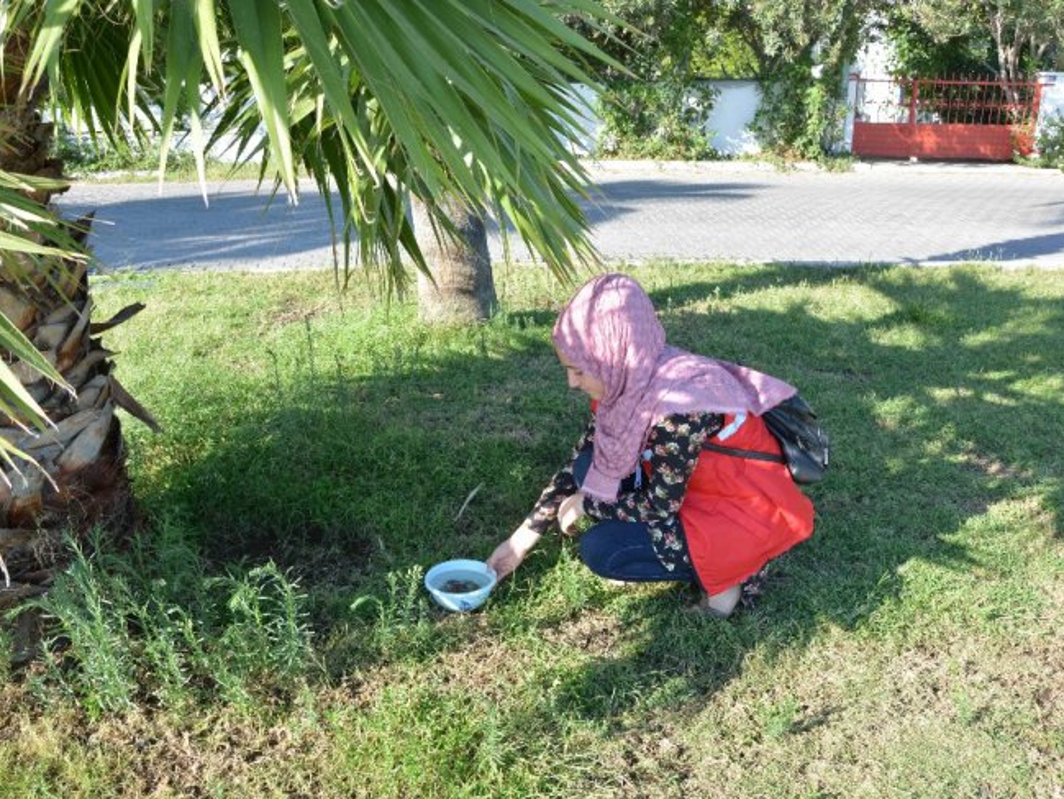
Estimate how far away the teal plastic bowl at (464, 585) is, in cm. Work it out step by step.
Opposite edges: (423, 582), (497, 582)
Real size ≈ 22.6 cm
Apparent size = 497 - 423 = 74 px
Focal length ≈ 1070 px
Depth = focal length × real size / apparent size = 1070 × 22.6 / 74 = 326.8 cm
